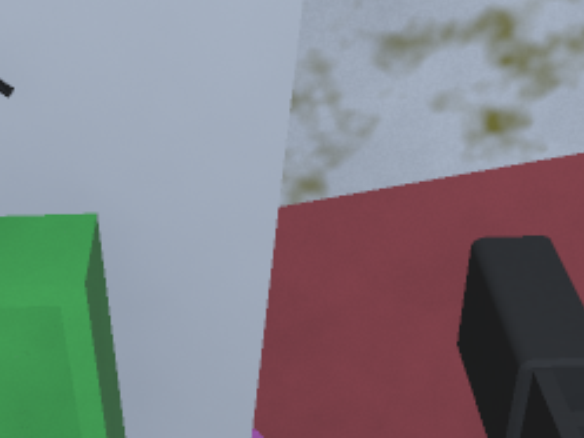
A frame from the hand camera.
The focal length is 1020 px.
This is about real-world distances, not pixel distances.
The estimated distance from the spot at pixel x=319, y=380 to the spot at pixel x=281, y=361 is 1.3 cm.
Comparing the spot at pixel x=45, y=149 and the spot at pixel x=281, y=361, the more distant object is the spot at pixel x=281, y=361.
Looking through the camera, the spot at pixel x=50, y=312 is about 27.1 cm away.
Relative to the camera, the spot at pixel x=465, y=208 sits at a depth of 26.4 cm.
Along the camera's viewing axis, the spot at pixel x=319, y=380 is 29.8 cm out.
